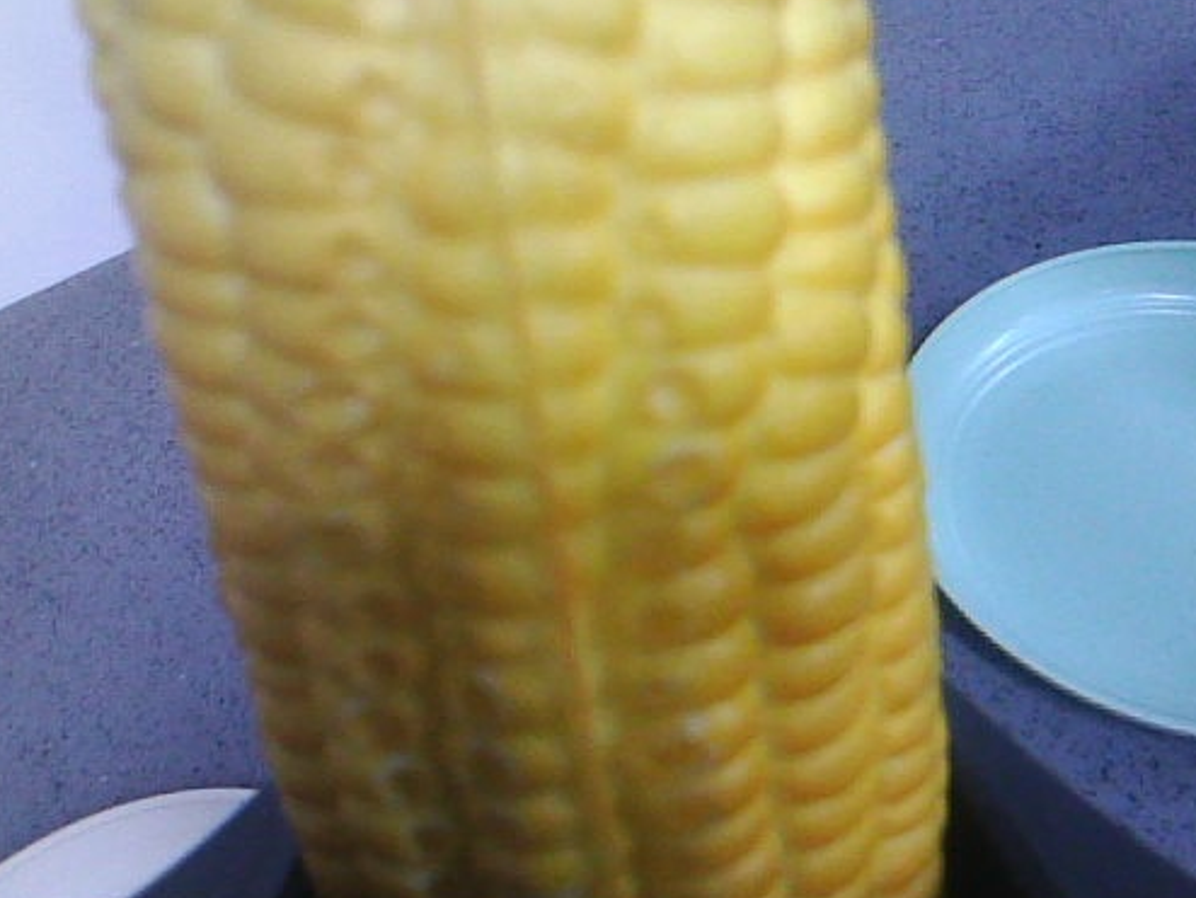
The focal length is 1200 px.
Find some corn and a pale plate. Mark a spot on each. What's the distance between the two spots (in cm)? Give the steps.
Corn: at (512, 206), depth ≈ 6.0 cm
Pale plate: at (1185, 436), depth ≈ 40.7 cm
Offset in the image plane ≈ 19.2 cm
Depth offset = 40.7 − 6.0 = 34.7 cm
Distance = √(offset in the image plane² + depth offset²) = √(19.2² + 34.7²) = 39.7 cm
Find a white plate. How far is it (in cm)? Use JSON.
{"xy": [49, 891], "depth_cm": 35.4}
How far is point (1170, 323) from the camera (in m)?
0.435
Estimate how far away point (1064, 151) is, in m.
0.527
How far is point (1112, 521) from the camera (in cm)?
39.0
